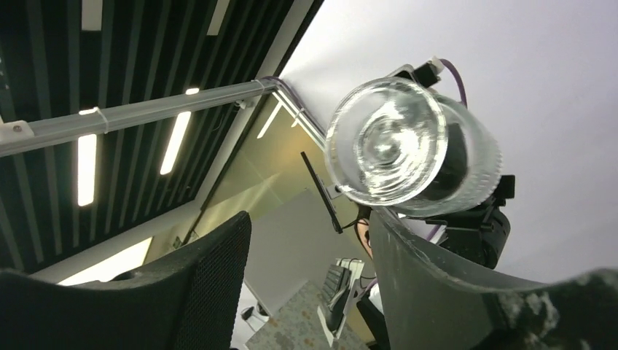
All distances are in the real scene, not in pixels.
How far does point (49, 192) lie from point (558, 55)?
3.274 meters

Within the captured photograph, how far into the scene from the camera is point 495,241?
0.353 metres

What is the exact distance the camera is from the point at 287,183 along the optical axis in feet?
11.154

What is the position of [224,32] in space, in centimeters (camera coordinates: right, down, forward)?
(-62.6, -104.9, 224.8)

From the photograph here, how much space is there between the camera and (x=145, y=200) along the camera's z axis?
3682mm

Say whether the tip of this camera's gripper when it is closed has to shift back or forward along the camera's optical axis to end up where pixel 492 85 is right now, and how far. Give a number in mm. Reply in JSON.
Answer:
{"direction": "forward", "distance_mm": 438}

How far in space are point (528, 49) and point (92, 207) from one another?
11.913 ft

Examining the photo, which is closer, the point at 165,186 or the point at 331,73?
the point at 331,73

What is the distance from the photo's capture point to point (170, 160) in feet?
10.678

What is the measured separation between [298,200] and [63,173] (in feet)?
6.215

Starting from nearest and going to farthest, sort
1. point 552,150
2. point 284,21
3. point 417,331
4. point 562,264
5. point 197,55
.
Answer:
point 417,331 < point 552,150 < point 562,264 < point 197,55 < point 284,21

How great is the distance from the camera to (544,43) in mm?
519

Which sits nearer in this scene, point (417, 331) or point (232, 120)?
point (417, 331)

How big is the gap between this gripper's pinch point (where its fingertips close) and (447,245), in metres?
0.280

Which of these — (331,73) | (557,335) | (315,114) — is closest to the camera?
(557,335)

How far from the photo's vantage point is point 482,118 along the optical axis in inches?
24.32

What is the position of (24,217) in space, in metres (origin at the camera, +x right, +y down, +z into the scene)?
(-2.365, 0.320, 2.562)

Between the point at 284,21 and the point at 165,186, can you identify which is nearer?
the point at 284,21

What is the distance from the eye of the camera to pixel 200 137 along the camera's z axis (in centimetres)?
336.5

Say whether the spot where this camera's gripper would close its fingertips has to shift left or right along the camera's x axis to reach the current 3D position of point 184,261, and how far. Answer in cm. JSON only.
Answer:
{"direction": "left", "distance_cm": 3.4}

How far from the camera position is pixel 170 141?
2.993 metres

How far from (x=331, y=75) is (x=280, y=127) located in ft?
8.122

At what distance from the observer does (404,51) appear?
2.179ft

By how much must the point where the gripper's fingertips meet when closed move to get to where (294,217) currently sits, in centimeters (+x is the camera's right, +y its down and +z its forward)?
(-14.3, 30.7, 249.4)

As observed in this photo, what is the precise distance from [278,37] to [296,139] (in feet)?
3.115

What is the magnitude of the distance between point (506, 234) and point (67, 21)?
200.0 cm

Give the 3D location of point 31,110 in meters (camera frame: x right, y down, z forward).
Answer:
(-1.594, -0.388, 1.771)
